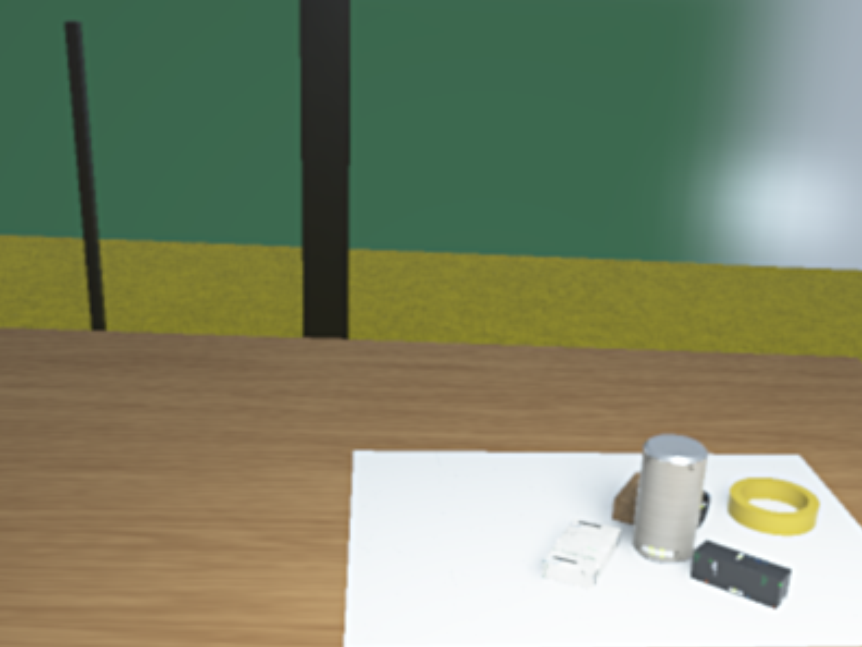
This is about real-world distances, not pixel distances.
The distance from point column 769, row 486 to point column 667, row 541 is 22.2 centimeters.
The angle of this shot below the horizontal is 18 degrees.
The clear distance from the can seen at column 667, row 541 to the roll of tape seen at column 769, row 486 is 8.5 centimeters.
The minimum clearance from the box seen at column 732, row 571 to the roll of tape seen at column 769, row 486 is 11.2 centimeters.
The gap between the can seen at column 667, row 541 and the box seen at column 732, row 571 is 1.5 centimeters.
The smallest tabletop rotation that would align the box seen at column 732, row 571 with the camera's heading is 53 degrees.
